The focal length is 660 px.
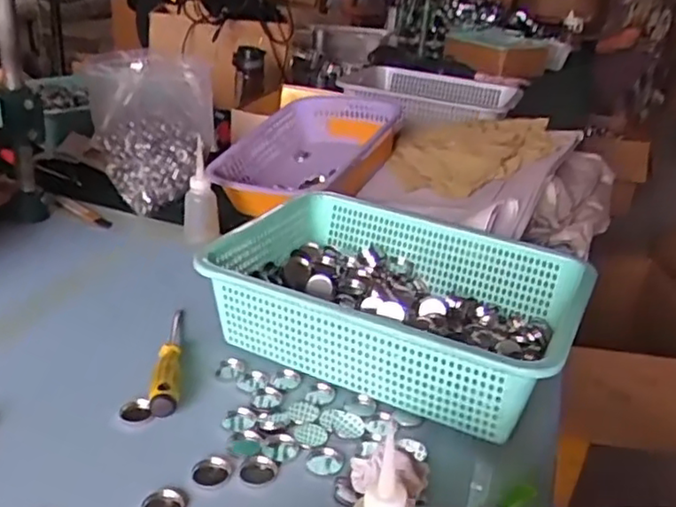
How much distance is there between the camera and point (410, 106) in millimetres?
1552

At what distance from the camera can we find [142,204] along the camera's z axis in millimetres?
1145

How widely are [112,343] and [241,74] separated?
2.838 feet

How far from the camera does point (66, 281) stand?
3.450 feet

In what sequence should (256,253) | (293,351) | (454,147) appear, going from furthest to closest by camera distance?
(454,147), (256,253), (293,351)

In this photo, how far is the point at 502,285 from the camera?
868 mm

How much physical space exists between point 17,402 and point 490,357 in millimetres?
753

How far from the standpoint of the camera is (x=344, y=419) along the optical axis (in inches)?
26.90

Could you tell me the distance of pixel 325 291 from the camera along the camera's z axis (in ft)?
2.761

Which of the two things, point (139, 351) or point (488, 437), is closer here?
point (488, 437)

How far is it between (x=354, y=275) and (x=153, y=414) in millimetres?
344

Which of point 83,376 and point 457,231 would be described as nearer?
point 457,231

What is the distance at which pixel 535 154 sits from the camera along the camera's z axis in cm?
122.9

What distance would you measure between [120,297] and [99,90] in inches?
14.54

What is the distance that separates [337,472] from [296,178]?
0.775 meters

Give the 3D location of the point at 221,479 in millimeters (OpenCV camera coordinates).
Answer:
(-106, 205, 601)

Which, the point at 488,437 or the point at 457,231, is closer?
the point at 488,437

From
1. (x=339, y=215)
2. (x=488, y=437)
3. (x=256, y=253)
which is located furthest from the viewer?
(x=339, y=215)

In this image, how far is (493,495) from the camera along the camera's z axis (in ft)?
2.291

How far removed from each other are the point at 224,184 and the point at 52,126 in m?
0.473

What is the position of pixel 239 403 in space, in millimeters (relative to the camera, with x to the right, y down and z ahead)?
(-103, 158, 695)

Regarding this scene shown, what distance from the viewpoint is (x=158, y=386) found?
0.662m

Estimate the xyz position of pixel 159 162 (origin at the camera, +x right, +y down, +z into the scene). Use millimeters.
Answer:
(-313, -159, 1154)
